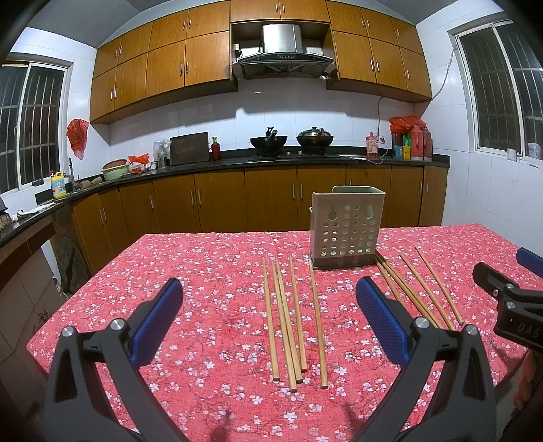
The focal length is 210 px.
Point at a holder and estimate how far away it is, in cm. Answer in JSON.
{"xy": [345, 228], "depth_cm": 34.4}
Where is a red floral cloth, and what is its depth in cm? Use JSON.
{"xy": [204, 272], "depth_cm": 37.6}
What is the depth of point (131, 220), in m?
1.535
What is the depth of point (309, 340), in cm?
22.0
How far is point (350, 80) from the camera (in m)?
1.411
